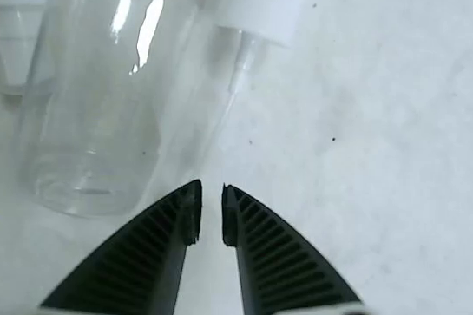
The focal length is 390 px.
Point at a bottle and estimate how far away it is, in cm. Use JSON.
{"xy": [119, 19], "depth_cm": 14.0}
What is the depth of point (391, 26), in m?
0.141
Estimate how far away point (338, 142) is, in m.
0.152
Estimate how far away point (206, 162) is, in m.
0.154
